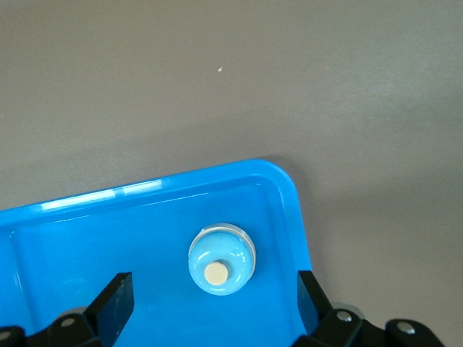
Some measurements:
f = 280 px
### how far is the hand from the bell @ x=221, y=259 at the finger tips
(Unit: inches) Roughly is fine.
roughly 3 in

